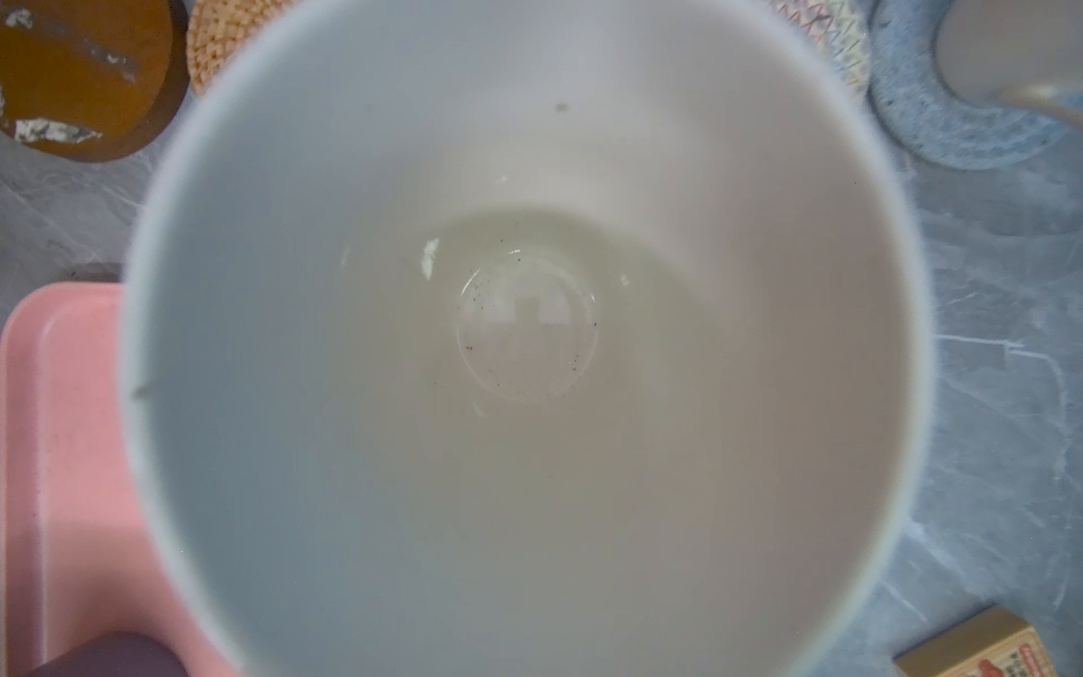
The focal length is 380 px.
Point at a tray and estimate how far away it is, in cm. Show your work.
Pixel: (84, 579)
Opposite edges: (113, 284), (119, 630)
Size in the image = √((119 − 113)² + (630 − 284)²) = 346 px
Actual size ≈ 17.2 cm
Distance = focal length × actual size / size in the image = 380 × 17.2 / 346 = 18.9 cm
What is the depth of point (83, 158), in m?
0.195
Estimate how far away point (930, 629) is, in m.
0.195
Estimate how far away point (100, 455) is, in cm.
20.0
